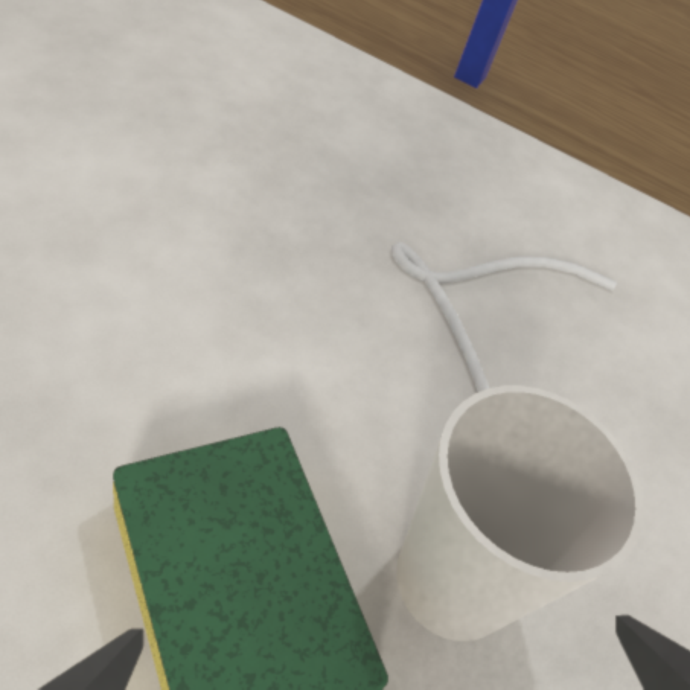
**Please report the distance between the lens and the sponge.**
29 centimetres

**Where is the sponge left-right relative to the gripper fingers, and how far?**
left: 5 centimetres

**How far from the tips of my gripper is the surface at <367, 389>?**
24 centimetres

